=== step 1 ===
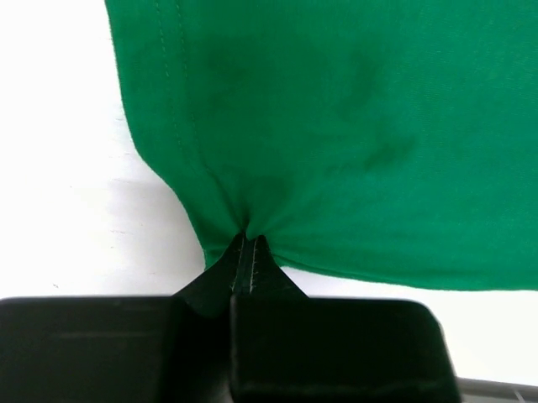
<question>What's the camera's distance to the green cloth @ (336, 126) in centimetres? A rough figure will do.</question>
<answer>11</answer>
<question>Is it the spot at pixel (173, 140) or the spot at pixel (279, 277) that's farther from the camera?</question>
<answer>spot at pixel (173, 140)</answer>
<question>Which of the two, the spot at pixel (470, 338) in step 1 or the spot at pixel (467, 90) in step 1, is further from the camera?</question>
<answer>spot at pixel (470, 338) in step 1</answer>
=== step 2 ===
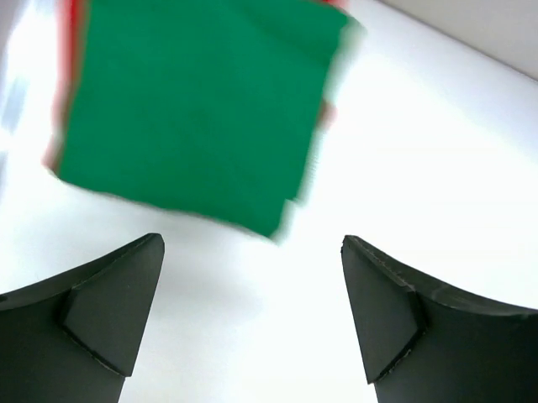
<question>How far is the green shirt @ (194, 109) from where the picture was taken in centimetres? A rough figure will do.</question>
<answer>30</answer>
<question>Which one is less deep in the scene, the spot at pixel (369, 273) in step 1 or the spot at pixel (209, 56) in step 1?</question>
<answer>spot at pixel (209, 56) in step 1</answer>
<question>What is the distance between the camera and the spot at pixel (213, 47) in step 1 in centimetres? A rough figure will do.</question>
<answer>10</answer>
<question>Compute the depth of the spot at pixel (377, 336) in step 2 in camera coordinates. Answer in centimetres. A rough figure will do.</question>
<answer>11</answer>
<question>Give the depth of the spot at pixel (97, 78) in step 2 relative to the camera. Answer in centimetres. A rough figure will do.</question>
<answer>29</answer>
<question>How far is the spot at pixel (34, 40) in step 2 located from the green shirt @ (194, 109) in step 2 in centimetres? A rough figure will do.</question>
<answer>15</answer>
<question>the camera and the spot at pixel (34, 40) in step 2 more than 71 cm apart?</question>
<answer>Nope</answer>
